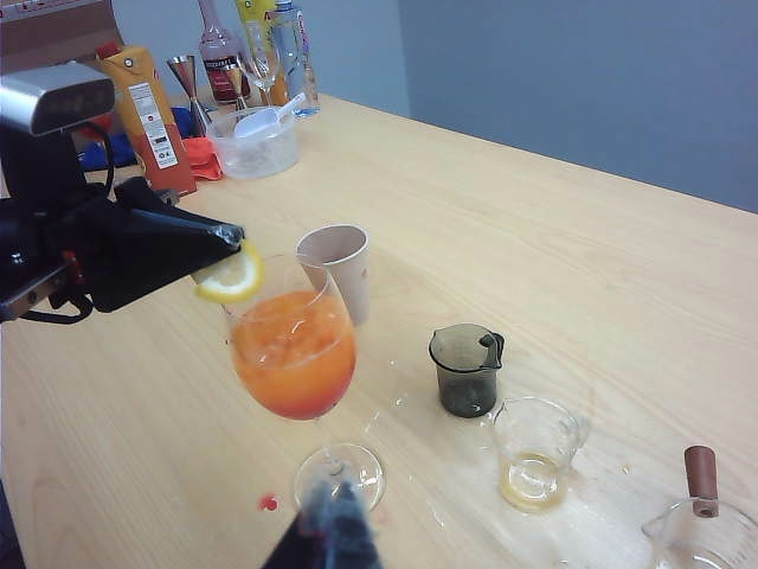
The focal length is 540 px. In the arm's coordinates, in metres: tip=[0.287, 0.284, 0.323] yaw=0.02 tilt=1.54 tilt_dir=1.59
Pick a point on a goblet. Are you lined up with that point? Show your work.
Goblet: at (293, 344)
Spot straight below the gripper: below the image
Offset right in the image ≈ -0.061 m
Offset up in the image ≈ 0.183 m
Image right, in the arm's axes = (cos(yaw), sin(yaw)) = (cos(0.02), sin(0.02)) = (1.000, 0.020)
Image up, in the arm's axes = (-sin(yaw), cos(yaw)) = (-0.020, 1.000)
Move = offset right * image right + offset up * image up = -0.061 * (1.000, 0.020) + 0.183 * (-0.020, 1.000) = (-0.065, 0.182) m
Target = tip + move = (0.287, 0.284) + (-0.065, 0.182) = (0.222, 0.466) m
Length of the move = sqrt((-0.065)^2 + 0.182^2) = 0.193 m
Lined up (within 0.02 m)? 0.193 >= 0.02, so no
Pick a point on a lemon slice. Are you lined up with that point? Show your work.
Lemon slice: at (231, 276)
Spot straight below the gripper: below the image
Offset right in the image ≈ -0.098 m
Offset up in the image ≈ 0.213 m
Image right, in the arm's axes = (cos(yaw), sin(yaw)) = (cos(0.02), sin(0.02)) = (1.000, 0.020)
Image up, in the arm's axes = (-sin(yaw), cos(yaw)) = (-0.020, 1.000)
Move = offset right * image right + offset up * image up = -0.098 * (1.000, 0.020) + 0.213 * (-0.020, 1.000) = (-0.102, 0.211) m
Target = tip + move = (0.287, 0.284) + (-0.102, 0.211) = (0.185, 0.495) m
Length of the move = sqrt((-0.102)^2 + 0.211^2) = 0.234 m
Lined up (within 0.02 m)? 0.234 >= 0.02, so no
